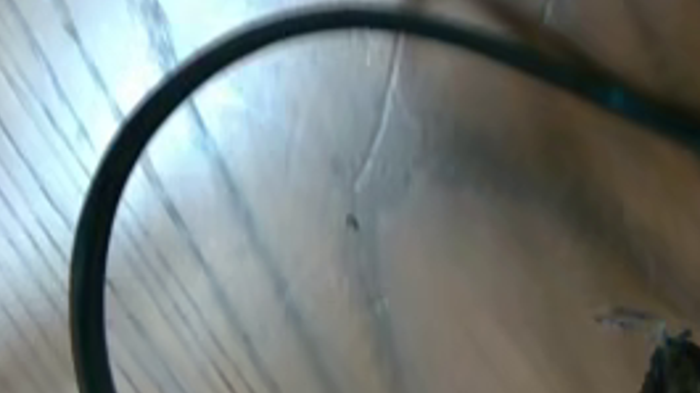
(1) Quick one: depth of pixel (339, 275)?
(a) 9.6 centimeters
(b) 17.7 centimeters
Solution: (b) 17.7 centimeters
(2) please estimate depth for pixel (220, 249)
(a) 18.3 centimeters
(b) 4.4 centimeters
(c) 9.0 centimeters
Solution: (a) 18.3 centimeters
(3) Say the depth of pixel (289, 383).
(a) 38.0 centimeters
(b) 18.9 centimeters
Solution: (b) 18.9 centimeters
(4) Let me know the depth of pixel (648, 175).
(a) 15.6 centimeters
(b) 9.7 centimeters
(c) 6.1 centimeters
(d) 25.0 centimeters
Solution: (a) 15.6 centimeters
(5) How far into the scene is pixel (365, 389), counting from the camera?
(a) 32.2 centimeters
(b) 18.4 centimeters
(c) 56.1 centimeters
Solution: (b) 18.4 centimeters
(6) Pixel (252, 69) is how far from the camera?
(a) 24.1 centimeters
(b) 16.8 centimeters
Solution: (b) 16.8 centimeters
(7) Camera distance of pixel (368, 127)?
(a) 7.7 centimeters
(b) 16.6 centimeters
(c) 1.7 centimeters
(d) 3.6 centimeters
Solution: (b) 16.6 centimeters
